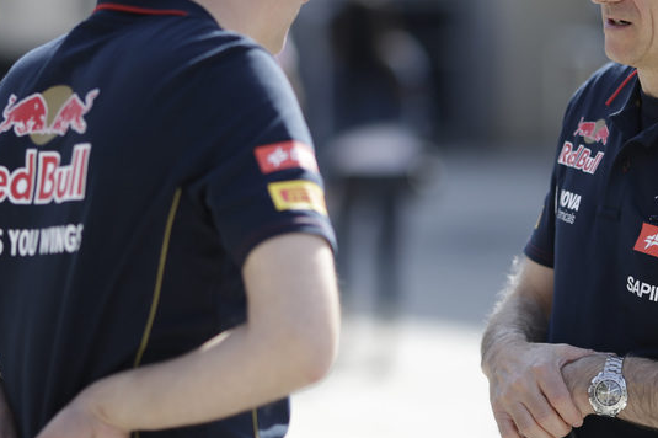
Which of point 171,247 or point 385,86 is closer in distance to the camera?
point 171,247

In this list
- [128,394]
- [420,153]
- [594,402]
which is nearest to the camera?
[128,394]

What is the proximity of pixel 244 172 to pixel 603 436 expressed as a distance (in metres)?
1.53

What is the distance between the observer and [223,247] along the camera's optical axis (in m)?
4.34

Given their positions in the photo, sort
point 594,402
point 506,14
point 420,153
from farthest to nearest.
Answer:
1. point 506,14
2. point 420,153
3. point 594,402

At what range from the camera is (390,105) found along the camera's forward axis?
17538 millimetres

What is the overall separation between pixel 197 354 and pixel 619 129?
1.67m

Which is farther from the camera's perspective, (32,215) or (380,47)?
(380,47)

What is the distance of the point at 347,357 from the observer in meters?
16.5

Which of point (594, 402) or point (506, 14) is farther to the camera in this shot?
point (506, 14)

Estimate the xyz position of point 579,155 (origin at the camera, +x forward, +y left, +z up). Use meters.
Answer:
(5.81, -0.49, 0.12)

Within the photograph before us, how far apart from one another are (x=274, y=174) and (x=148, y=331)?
1.07ft

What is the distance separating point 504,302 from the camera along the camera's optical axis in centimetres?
620

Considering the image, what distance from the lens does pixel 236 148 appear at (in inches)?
166

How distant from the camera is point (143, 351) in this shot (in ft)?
14.2

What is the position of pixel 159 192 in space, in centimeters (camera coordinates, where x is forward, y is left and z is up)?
(425, 24, 4)

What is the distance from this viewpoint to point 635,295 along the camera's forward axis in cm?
535

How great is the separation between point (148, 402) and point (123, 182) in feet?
1.06

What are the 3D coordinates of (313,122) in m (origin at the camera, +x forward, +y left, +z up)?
(18.33, 0.10, 0.60)

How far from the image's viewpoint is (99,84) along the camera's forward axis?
4405 mm

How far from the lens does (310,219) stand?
4.16 m

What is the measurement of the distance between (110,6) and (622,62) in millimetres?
1271

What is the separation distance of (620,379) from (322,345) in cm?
118
